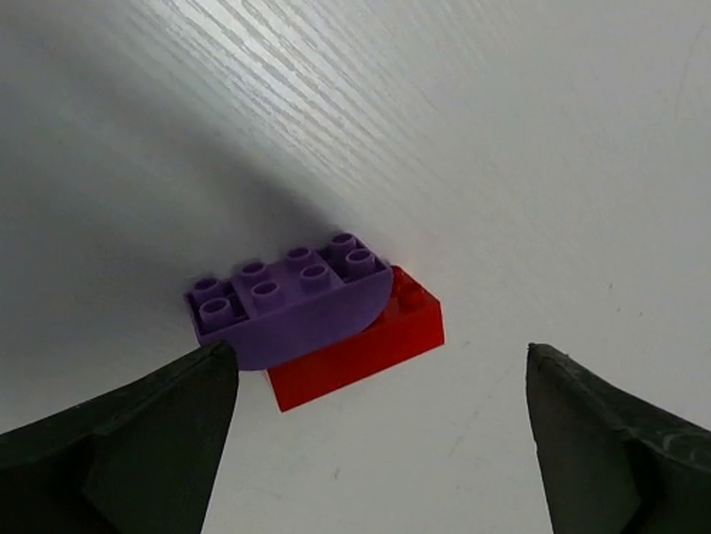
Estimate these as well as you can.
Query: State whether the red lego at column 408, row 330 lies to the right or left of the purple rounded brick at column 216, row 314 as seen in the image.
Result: right
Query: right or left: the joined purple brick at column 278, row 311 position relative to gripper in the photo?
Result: left
